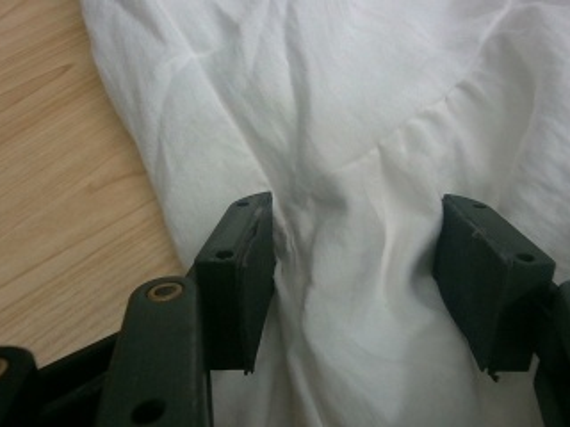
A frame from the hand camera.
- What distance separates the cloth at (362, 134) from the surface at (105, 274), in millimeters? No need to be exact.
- 87 mm
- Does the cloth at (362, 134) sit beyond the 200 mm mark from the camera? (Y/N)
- N
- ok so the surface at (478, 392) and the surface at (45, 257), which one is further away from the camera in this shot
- the surface at (45, 257)
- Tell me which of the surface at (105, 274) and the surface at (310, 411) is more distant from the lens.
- the surface at (105, 274)
